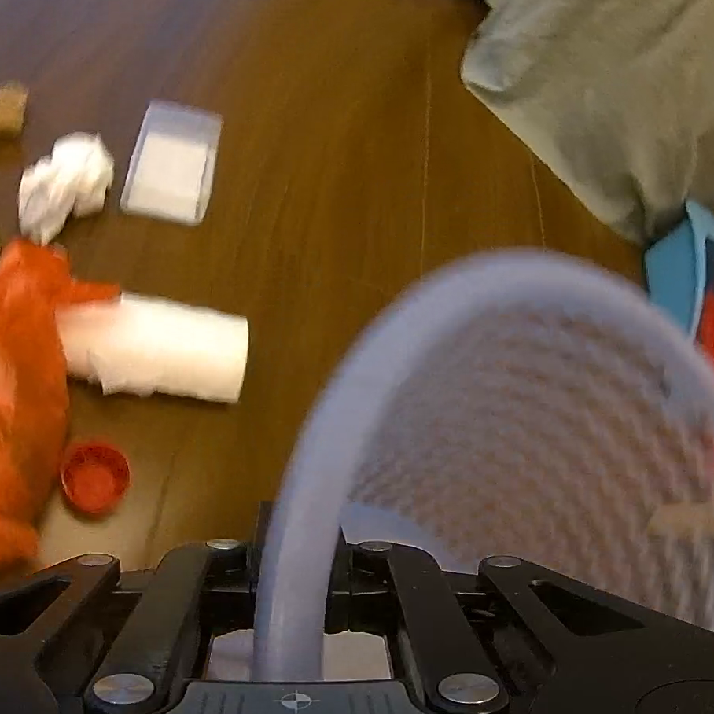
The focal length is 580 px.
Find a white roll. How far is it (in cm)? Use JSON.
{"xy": [137, 343], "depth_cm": 29.6}
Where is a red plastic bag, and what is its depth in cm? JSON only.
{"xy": [1, 392], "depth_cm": 22.4}
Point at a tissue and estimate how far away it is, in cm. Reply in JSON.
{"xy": [71, 180], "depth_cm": 31.1}
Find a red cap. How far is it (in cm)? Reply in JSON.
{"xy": [93, 471], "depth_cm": 28.1}
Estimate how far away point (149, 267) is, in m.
0.341
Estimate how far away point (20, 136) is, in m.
0.339
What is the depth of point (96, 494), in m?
0.279
